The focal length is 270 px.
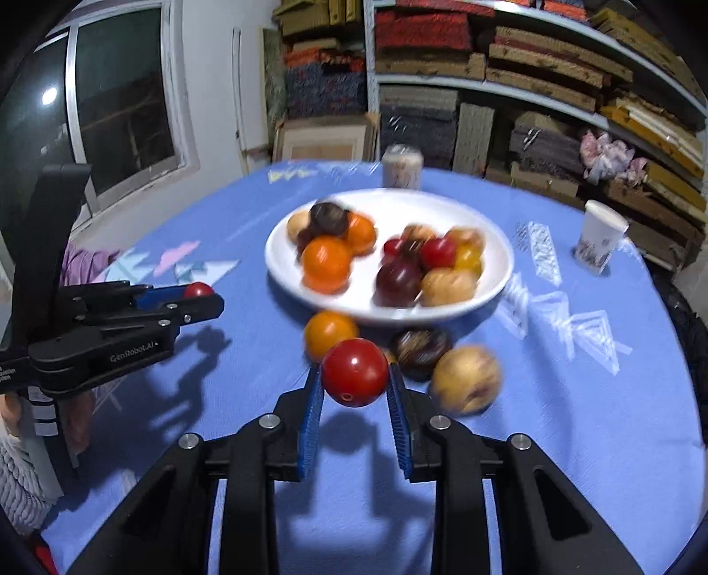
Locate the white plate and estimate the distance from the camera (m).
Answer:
[499,247], 0.260 m

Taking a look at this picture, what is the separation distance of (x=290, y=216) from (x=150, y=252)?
277 millimetres

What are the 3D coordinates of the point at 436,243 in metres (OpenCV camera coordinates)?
(0.068, -0.050, 0.219)

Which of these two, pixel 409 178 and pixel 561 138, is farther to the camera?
pixel 561 138

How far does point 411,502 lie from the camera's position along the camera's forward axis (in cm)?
12.3

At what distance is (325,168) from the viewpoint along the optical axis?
0.589 meters

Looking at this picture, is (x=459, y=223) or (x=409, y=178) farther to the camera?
(x=409, y=178)

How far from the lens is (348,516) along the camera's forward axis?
119 millimetres

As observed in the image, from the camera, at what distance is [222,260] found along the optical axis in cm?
31.9

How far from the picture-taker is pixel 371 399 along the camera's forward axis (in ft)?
0.363

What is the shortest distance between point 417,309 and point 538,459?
17.0 centimetres

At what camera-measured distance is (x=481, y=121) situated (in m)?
0.968

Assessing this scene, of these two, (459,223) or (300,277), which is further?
(459,223)

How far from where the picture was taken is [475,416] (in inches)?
6.30

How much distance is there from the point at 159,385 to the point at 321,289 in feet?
0.563

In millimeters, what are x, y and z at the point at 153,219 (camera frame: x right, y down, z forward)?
(-1003, -410, 1029)

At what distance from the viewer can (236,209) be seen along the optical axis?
445 mm

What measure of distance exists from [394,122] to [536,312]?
4.328ft
